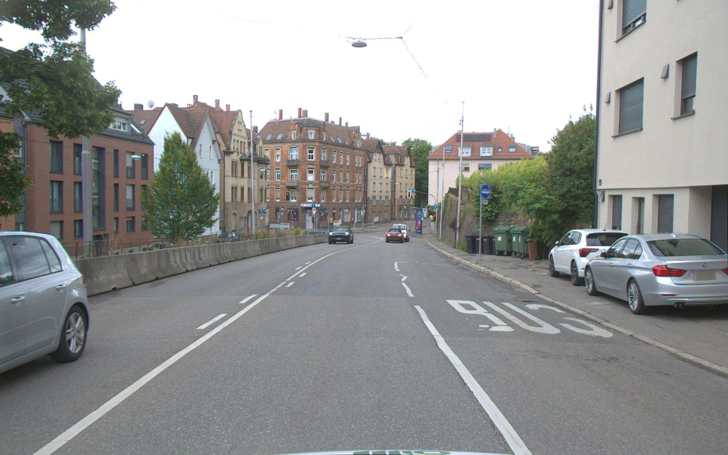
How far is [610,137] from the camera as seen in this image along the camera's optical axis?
20.0 meters

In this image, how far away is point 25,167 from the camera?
1562 centimetres

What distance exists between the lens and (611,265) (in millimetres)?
13017

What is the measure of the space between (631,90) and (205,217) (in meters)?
25.5

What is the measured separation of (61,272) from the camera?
6623 mm

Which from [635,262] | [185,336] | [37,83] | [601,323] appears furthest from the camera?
[37,83]

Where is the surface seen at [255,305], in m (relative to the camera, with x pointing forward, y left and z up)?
(11.50, 2.16, -1.46)

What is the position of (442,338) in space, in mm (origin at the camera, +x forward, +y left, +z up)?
(8426, -999, -1501)

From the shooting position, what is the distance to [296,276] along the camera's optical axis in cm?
1800

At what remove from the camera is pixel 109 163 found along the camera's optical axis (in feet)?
167

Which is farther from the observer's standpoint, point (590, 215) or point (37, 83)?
point (590, 215)

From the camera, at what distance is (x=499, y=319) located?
10.3 m

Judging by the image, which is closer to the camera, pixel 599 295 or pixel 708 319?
pixel 708 319

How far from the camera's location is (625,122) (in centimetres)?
1910

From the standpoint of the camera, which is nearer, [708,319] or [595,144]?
[708,319]

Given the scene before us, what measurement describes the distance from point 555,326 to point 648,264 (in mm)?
2754

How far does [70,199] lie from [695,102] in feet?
142

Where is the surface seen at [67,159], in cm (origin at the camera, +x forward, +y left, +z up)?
(4505, 2227, 453)

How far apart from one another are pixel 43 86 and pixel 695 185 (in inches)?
601

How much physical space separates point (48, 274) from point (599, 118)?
61.2ft

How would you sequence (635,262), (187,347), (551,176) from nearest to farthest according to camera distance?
(187,347), (635,262), (551,176)

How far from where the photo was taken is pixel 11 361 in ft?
18.3

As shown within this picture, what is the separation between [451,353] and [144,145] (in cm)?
5534
